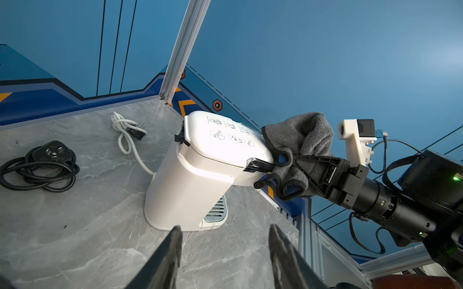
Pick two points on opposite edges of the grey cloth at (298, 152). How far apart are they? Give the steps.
Real size ≈ 13.8 cm
Edges: (297, 115), (301, 195)
Size in pixels = √((301 − 297)² + (195 − 115)²) = 80 px
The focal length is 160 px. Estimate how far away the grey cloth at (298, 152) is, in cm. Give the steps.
Depth = focal length × real size ÷ size in pixels = 160 × 13.8 ÷ 80 = 27.6 cm
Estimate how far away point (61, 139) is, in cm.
35.6
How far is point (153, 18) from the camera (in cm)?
46.1
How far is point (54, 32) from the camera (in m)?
0.312
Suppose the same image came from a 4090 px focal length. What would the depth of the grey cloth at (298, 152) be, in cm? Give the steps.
Depth = focal length × real size ÷ size in pixels = 4090 × 13.8 ÷ 80 = 705.5 cm
